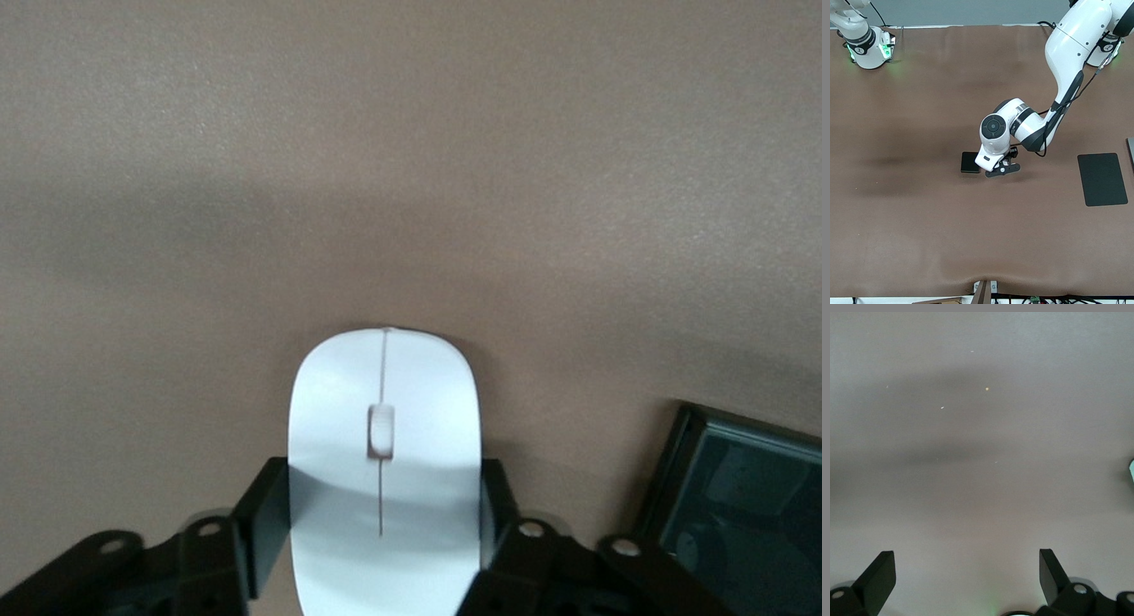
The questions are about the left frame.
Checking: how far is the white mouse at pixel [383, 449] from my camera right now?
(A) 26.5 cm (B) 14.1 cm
B
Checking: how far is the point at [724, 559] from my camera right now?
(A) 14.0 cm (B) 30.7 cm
A
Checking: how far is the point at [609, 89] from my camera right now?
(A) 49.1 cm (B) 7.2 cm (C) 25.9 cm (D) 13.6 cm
D
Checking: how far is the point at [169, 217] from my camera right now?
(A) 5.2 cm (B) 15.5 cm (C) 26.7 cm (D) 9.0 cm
B
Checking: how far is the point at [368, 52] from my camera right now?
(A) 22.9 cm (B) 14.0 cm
B
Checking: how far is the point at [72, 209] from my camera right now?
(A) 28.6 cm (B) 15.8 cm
B
